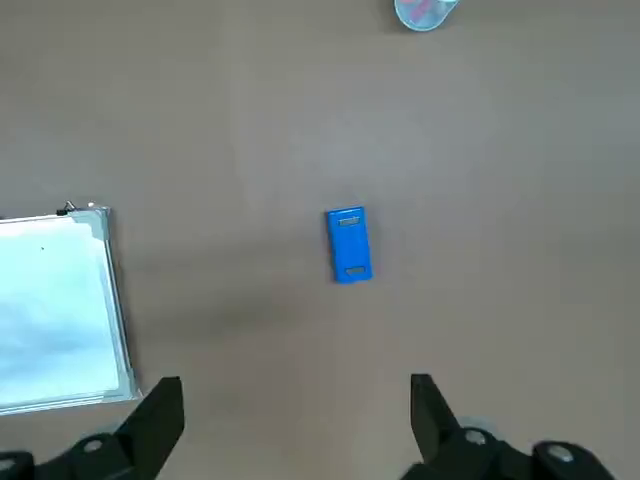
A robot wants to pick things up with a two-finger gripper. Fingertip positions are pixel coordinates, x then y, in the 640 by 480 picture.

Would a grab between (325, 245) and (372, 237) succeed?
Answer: Yes

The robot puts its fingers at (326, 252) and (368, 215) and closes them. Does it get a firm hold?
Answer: Yes

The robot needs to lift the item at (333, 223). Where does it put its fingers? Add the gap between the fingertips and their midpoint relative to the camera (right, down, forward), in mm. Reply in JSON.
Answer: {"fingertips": [[325, 248], [373, 240]], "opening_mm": 73, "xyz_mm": [42, 4, 585]}

